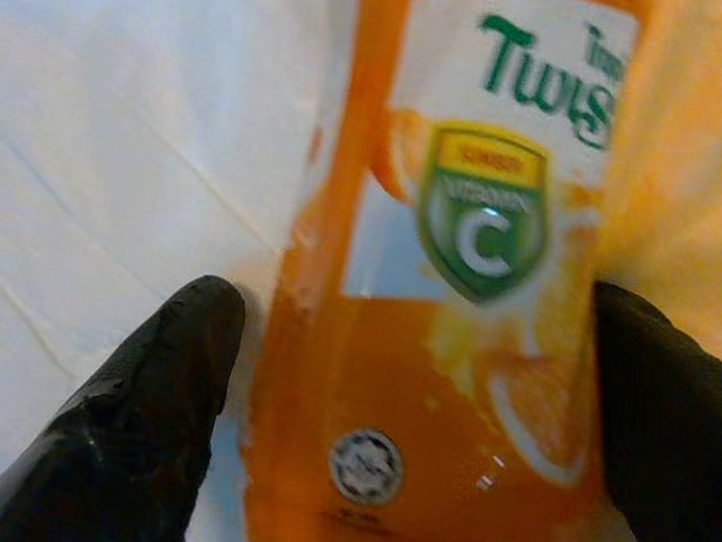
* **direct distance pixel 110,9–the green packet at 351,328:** Can't see any green packet
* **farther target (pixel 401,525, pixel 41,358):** Pixel 41,358
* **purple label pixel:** Can't see any purple label
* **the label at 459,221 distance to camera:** 7.1 cm
